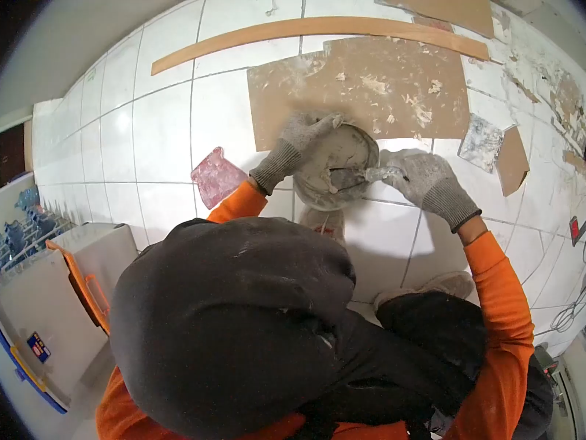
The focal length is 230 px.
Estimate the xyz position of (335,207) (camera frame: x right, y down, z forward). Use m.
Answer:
(0.086, -0.025, 0.454)

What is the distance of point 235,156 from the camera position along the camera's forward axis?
52.4cm

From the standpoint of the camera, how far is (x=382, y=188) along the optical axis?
462 mm

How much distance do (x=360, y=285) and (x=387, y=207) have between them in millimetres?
224

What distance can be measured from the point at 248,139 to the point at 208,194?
198 millimetres

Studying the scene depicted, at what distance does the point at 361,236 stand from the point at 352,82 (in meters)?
0.350

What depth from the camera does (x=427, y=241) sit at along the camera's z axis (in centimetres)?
47.9

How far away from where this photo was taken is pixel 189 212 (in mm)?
638

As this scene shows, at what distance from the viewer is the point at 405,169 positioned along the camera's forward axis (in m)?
0.339

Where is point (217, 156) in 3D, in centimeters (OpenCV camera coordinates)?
(-19.6, -16.2, 54.2)

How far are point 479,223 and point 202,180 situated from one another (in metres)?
0.637

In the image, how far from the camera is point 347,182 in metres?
0.454

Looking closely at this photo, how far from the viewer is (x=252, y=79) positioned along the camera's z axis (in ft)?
1.449

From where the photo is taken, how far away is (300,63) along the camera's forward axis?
40.1 cm

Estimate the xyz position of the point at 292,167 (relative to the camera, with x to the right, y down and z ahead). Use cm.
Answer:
(-0.1, -8.1, 34.2)

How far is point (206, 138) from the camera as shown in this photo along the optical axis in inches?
20.96

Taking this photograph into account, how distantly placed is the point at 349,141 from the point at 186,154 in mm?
442
